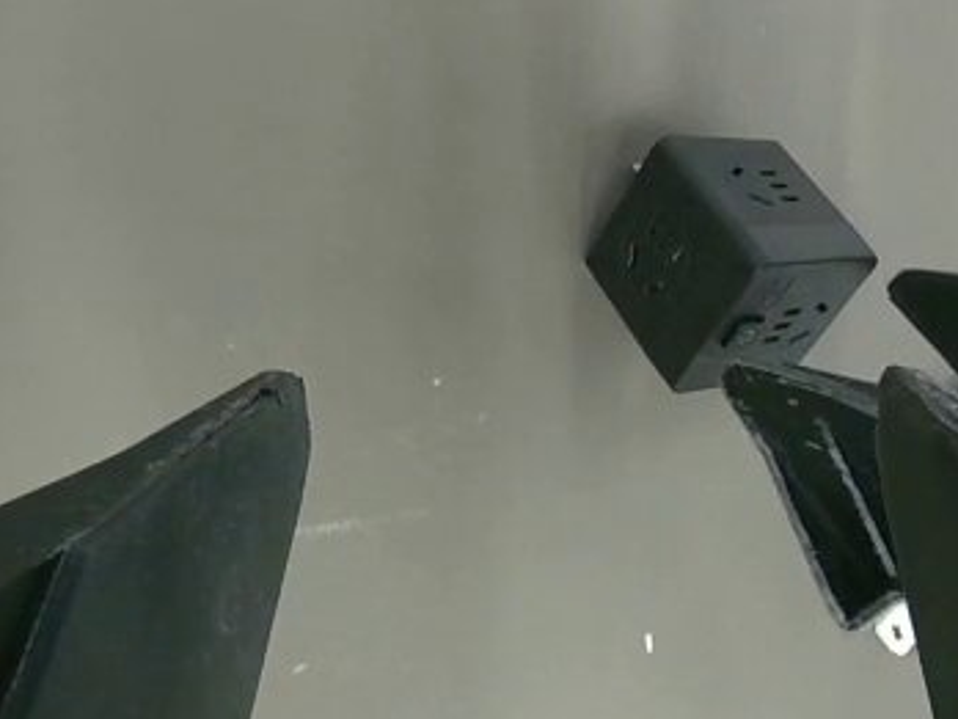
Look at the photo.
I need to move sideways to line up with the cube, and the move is 3.9 centimeters right.
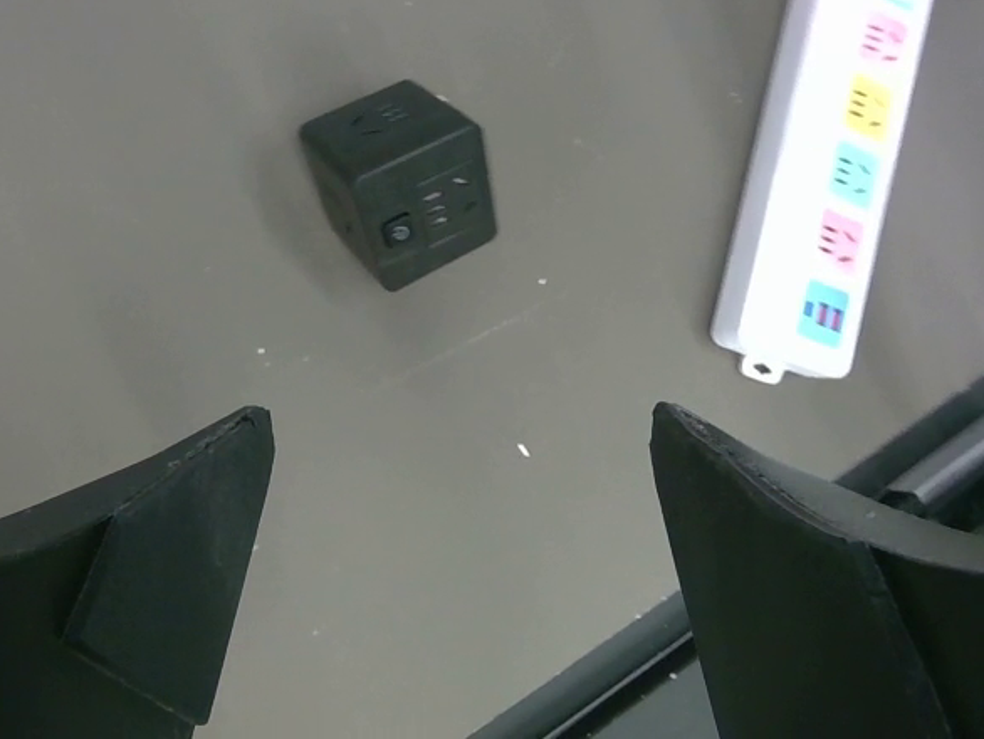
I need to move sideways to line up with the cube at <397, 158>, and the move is 2.4 centimeters left.
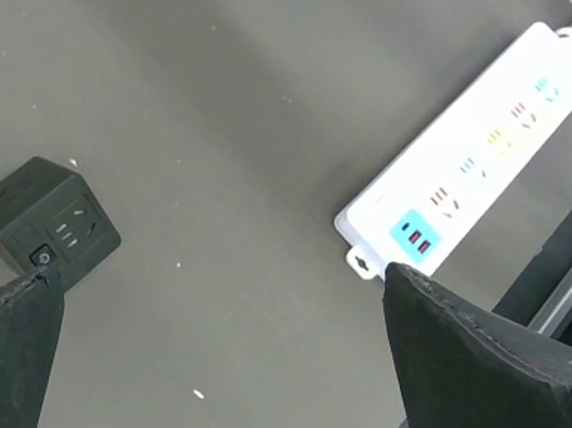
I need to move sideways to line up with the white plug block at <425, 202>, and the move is 15.9 centimeters right.
